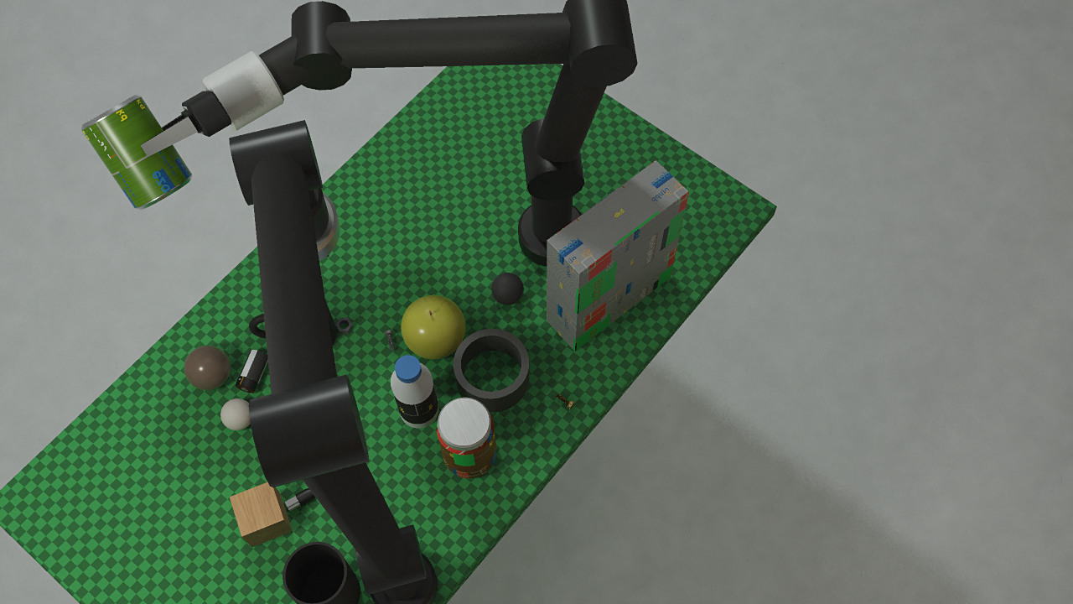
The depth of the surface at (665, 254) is 145 centimetres.
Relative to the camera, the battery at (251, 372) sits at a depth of 145 centimetres.
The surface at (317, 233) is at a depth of 108 centimetres.
